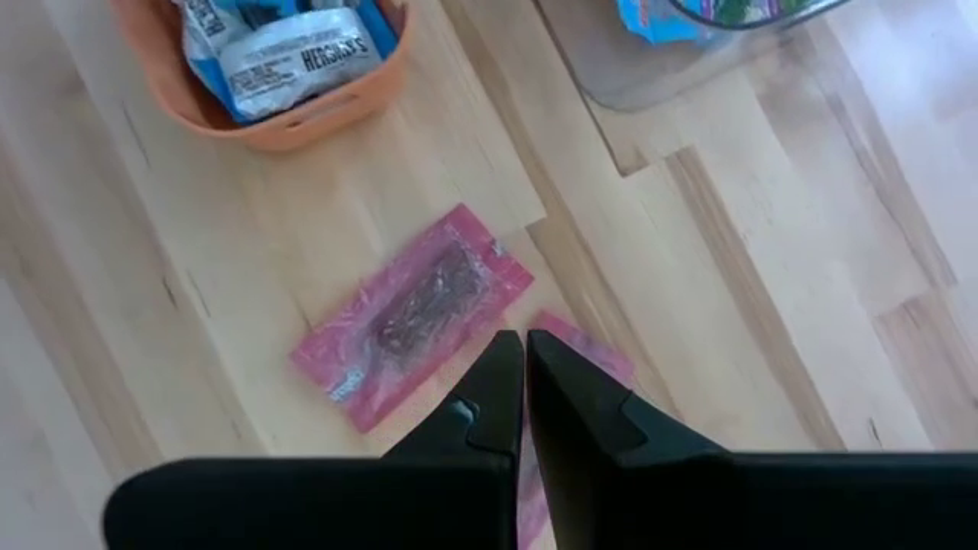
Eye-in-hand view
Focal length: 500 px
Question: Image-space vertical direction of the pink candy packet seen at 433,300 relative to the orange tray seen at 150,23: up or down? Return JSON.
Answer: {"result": "down"}

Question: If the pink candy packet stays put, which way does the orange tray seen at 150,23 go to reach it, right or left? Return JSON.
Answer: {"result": "right"}

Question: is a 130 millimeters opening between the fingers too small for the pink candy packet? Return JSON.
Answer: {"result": false}

